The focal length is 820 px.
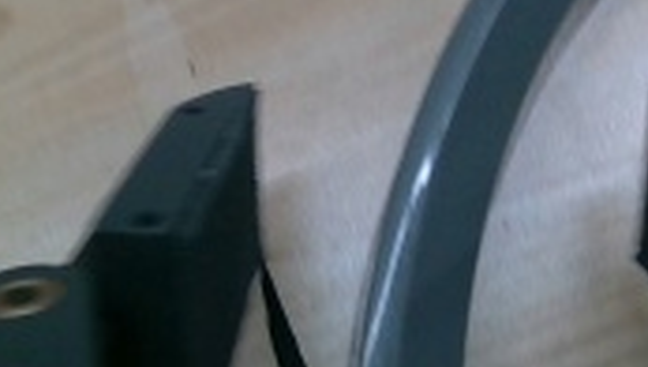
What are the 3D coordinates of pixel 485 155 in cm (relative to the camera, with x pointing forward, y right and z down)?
(9.6, 1.9, -0.3)

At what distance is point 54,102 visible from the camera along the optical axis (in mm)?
128

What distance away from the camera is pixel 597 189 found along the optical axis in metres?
0.116

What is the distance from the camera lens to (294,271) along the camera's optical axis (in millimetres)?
117

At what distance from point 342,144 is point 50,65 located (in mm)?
48

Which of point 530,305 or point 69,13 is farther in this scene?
point 69,13

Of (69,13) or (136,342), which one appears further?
(69,13)

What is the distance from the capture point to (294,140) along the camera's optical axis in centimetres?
12.3

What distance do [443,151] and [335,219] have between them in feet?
0.093

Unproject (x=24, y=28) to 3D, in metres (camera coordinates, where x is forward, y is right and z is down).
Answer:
(0.133, -0.048, -0.025)

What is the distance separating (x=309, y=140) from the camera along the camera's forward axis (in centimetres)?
12.2

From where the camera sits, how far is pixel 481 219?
0.313ft

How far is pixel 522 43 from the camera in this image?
108 millimetres

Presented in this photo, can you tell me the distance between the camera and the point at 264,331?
4.51 inches

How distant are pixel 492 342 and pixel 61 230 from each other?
6.3 cm

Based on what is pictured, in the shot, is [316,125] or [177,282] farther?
[316,125]

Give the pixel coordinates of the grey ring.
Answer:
[470,140]
